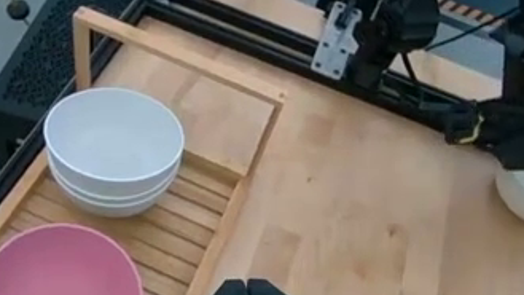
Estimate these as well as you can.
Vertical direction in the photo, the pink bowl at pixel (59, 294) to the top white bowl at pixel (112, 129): up.
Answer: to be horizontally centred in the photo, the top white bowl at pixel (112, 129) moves right.
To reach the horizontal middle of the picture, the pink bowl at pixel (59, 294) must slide right.
